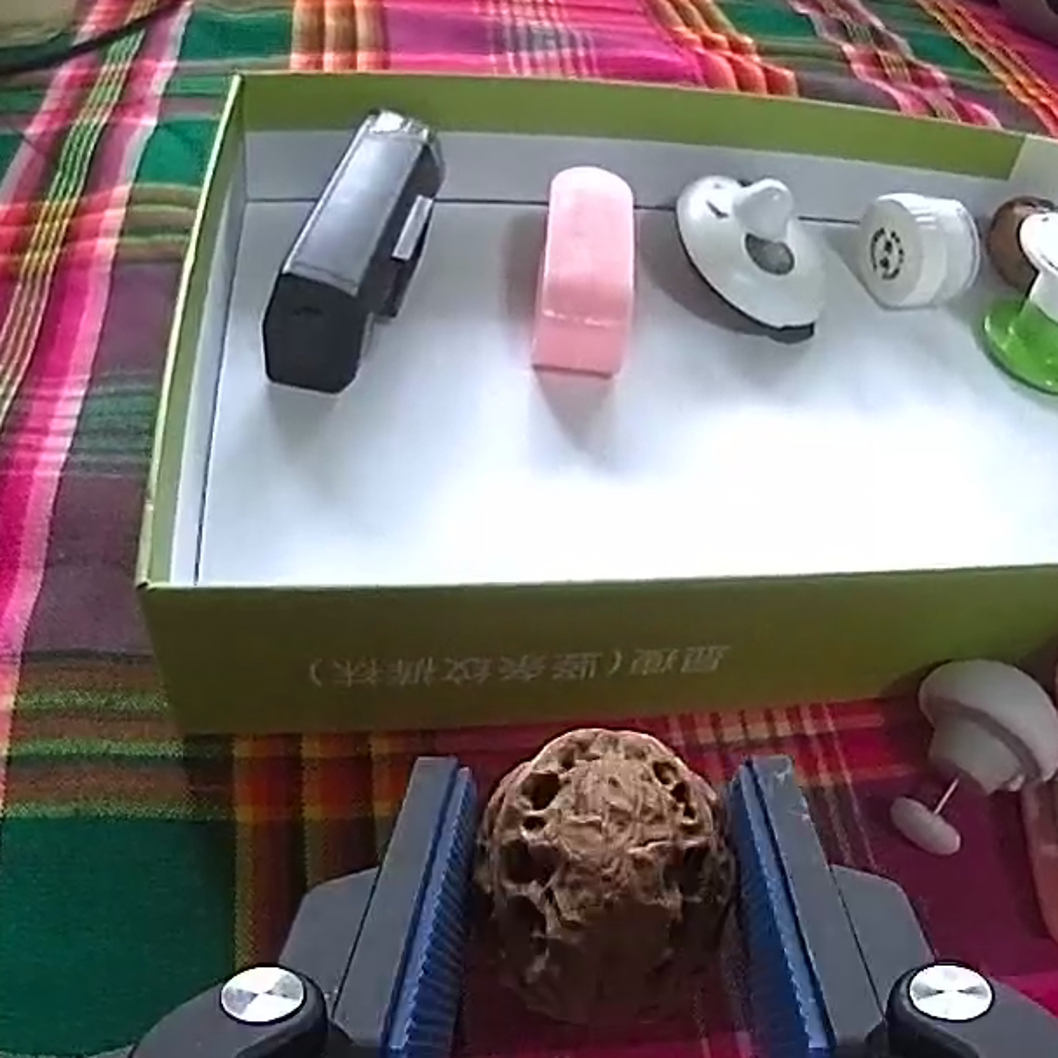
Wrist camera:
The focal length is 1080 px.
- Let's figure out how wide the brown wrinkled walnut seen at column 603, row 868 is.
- 1.0 inches.
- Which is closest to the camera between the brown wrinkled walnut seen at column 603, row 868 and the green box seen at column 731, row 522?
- The brown wrinkled walnut.
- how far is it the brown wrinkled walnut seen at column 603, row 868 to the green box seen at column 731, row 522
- 4.1 inches.
